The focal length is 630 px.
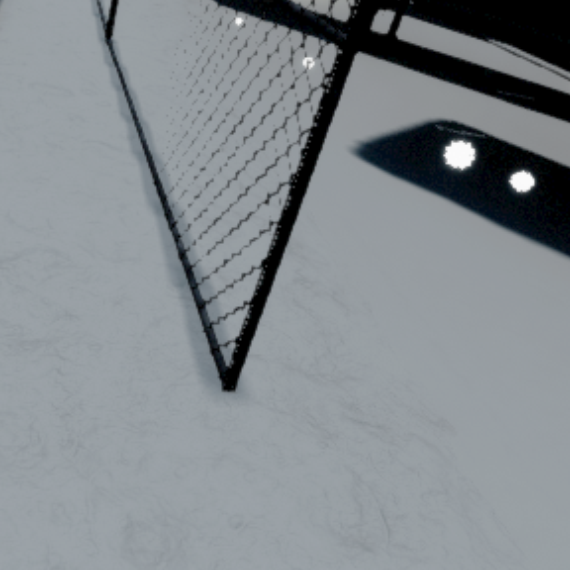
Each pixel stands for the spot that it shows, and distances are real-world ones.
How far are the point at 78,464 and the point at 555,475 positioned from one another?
2.04m

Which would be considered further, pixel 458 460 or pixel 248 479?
pixel 458 460

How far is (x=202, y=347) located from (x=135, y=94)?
322 cm

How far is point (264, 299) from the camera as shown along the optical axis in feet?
7.77

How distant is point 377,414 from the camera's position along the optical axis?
281cm

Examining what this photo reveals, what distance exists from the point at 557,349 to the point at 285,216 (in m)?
2.42

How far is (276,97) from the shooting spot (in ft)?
22.0

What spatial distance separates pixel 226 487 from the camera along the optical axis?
2215 millimetres

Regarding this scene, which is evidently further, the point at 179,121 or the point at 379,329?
the point at 179,121

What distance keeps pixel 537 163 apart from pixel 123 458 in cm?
641

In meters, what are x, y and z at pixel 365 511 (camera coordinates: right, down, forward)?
(0.24, 0.74, 2.36)

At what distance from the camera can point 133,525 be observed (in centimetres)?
199

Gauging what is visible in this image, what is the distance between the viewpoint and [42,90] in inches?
183

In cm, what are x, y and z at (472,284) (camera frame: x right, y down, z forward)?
(114, -4, 436)

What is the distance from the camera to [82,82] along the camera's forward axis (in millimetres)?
5057

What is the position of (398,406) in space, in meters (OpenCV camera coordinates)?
(0.45, 0.49, 2.95)

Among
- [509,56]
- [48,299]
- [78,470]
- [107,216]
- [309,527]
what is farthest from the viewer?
[509,56]

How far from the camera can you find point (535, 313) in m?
4.30

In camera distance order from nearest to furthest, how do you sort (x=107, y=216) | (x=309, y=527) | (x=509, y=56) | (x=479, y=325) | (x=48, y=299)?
(x=309, y=527) < (x=48, y=299) < (x=107, y=216) < (x=479, y=325) < (x=509, y=56)

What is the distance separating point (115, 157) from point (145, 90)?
1580 millimetres

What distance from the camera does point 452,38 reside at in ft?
48.5

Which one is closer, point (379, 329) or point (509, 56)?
point (379, 329)

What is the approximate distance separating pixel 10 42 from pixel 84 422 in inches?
182
